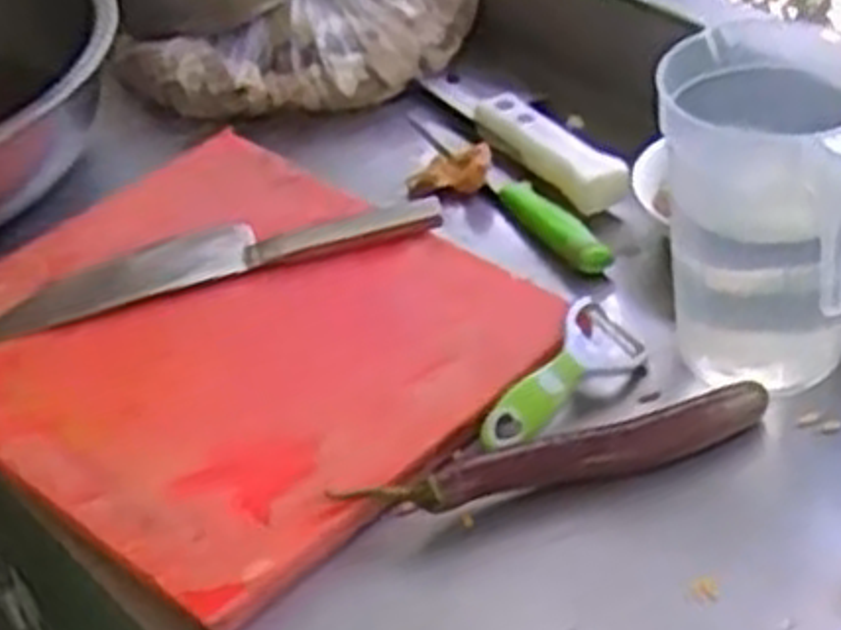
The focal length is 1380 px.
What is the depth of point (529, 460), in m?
0.85
